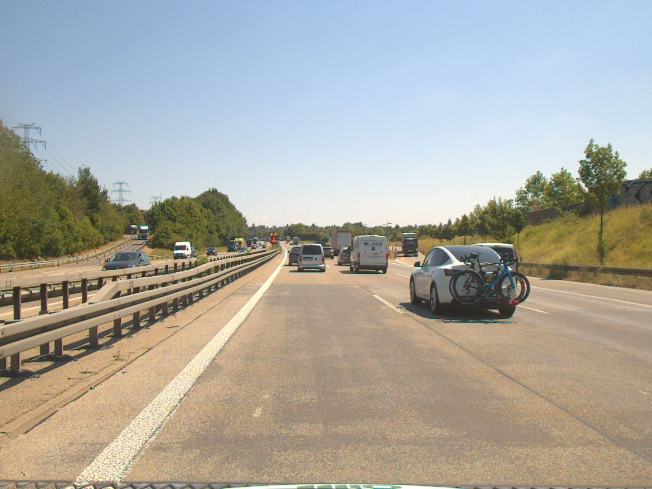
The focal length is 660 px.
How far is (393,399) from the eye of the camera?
21.9ft

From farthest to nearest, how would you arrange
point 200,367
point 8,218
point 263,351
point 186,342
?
point 8,218 → point 186,342 → point 263,351 → point 200,367

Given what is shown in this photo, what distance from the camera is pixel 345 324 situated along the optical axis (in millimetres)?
13049

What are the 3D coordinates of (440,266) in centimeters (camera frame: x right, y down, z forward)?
(275, 50, 1593)

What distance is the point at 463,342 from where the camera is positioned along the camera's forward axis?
10.9 meters

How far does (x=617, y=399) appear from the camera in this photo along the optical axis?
674 cm

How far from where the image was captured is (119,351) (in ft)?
30.0

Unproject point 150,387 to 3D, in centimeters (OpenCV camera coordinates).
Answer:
(-189, 148, 710)

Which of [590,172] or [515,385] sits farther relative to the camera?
[590,172]

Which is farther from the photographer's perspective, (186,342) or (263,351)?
(186,342)

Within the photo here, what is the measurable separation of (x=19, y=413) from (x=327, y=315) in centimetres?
959

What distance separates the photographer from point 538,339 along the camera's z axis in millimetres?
11150

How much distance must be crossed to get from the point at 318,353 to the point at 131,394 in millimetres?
3249

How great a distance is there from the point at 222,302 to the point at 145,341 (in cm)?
799

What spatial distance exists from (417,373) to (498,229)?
198 ft

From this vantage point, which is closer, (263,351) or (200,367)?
(200,367)

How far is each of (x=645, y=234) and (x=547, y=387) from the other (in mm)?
35530

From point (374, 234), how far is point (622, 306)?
23005 millimetres

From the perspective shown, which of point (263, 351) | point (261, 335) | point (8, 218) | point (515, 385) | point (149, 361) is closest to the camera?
point (515, 385)

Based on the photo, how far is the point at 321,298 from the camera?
1931cm

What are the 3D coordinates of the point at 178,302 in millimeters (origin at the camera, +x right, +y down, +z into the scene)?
(-3713, 1381, 16513)

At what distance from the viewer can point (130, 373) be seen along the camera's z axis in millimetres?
7956

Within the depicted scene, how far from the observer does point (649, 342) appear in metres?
11.1
